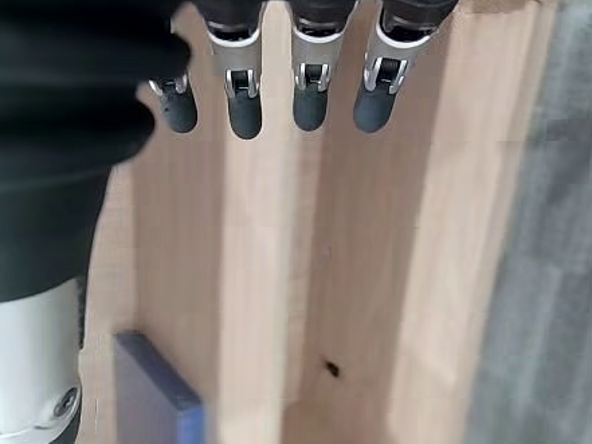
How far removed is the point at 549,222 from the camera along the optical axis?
0.647m

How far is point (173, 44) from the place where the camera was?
0.064 meters

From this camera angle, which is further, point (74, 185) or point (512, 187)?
point (512, 187)

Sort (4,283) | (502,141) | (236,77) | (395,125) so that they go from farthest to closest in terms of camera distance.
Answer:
1. (395,125)
2. (502,141)
3. (236,77)
4. (4,283)

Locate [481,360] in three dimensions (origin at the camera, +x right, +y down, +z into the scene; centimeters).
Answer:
(29.2, 22.2, 73.0)

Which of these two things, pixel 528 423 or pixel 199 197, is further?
pixel 528 423

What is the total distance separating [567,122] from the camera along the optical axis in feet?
2.044

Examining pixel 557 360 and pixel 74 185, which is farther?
pixel 557 360

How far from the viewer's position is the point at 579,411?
25.22 inches

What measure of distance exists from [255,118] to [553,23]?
0.598 m

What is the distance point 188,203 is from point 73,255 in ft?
1.457

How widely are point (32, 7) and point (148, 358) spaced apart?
1.995 ft

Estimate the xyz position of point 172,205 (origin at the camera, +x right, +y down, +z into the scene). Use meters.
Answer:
(-0.160, -0.021, 0.528)

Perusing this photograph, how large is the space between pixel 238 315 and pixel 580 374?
1.618ft

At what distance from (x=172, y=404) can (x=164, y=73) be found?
20.74 inches

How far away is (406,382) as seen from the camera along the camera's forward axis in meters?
0.749

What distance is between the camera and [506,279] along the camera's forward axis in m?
0.693

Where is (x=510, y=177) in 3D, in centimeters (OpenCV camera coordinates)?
(29.3, -6.1, 64.2)

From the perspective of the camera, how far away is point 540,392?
675 mm

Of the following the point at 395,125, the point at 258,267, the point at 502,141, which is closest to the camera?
the point at 258,267

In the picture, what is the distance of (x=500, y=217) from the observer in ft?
2.135

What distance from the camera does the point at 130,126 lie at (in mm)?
63

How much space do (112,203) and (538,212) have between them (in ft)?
1.996
